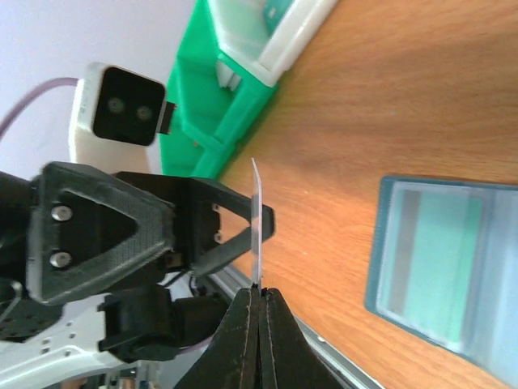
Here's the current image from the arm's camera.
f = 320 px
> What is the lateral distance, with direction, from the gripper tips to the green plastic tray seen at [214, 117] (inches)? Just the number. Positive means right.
-2.4
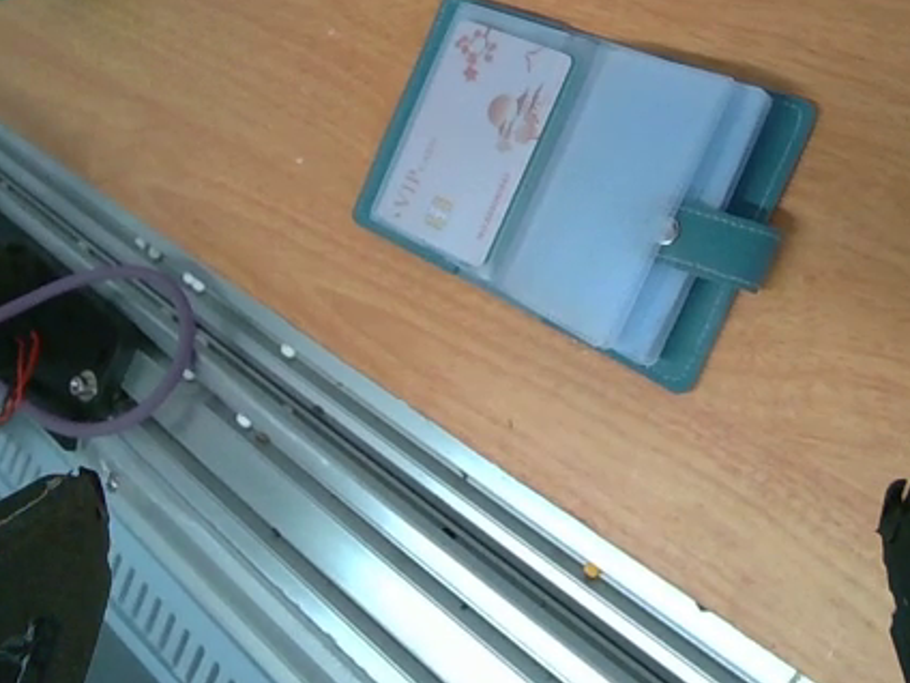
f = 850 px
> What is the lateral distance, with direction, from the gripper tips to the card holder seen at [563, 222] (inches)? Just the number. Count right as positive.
+0.9
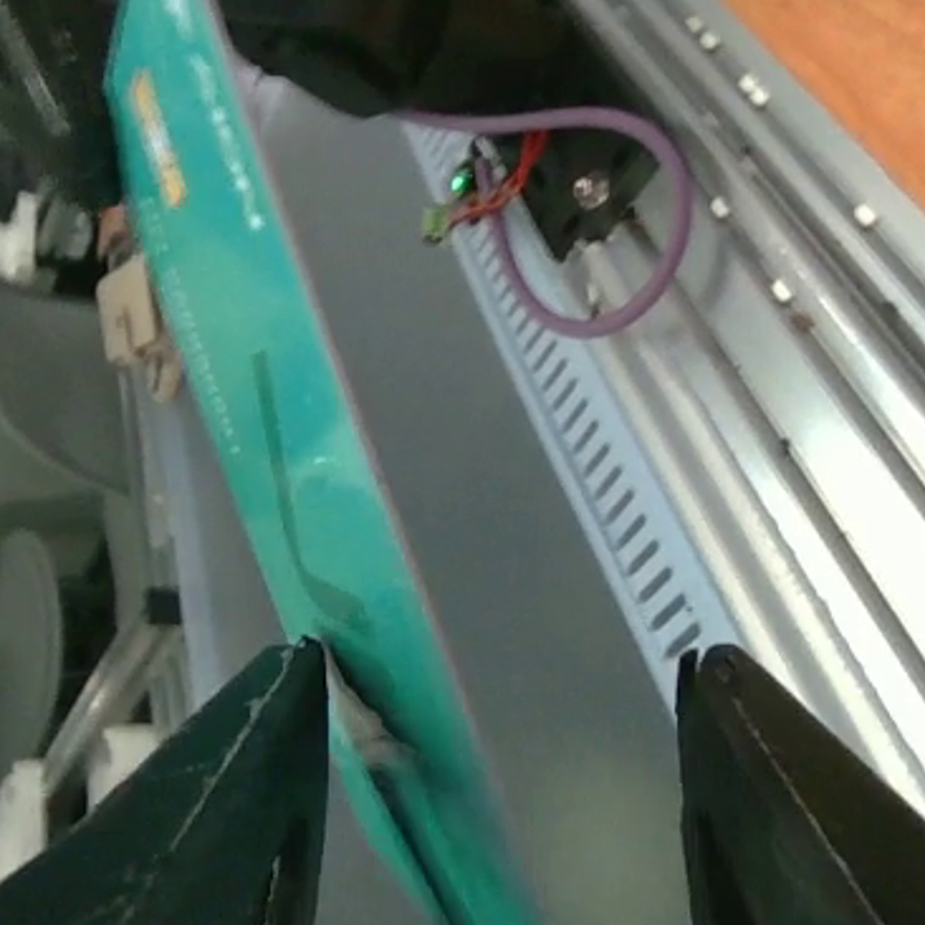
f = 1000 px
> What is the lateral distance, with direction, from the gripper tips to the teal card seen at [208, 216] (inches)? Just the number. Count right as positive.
-1.0
